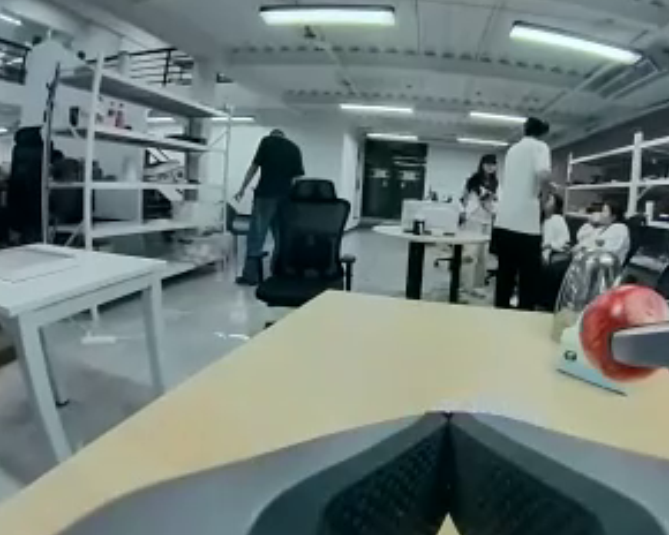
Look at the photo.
Operator: Is the apple located at (626,305) nearer the camera than point (321,211), or is it the reverse?
A. the apple located at (626,305)
B. point (321,211)
Robot: A.
Operator: how much further back is point (194,8) compared to point (324,252)
A. 0.38 m
B. 0.81 m
C. 1.73 m
D. 0.18 m
Robot: B.
Operator: Which of point (250,40) or point (568,296) is the shorter distance from the camera?
A. point (568,296)
B. point (250,40)
Robot: A.
